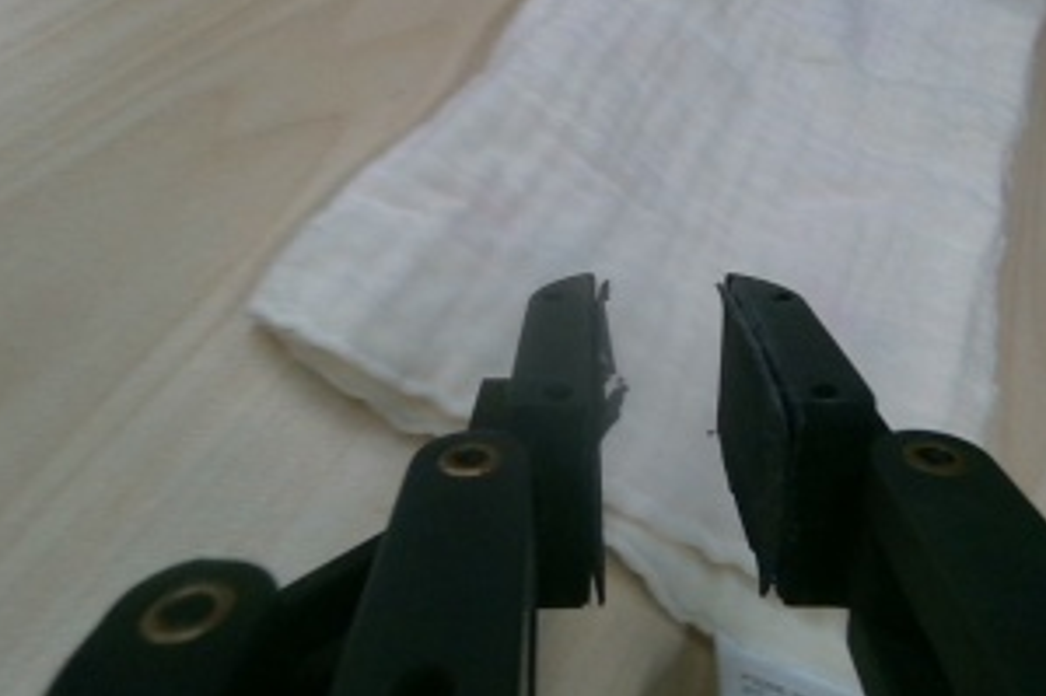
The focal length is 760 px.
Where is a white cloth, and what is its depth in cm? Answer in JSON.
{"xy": [739, 110], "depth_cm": 19.5}
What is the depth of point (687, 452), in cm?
14.4
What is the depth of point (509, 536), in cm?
6.1
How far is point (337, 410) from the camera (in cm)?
13.1
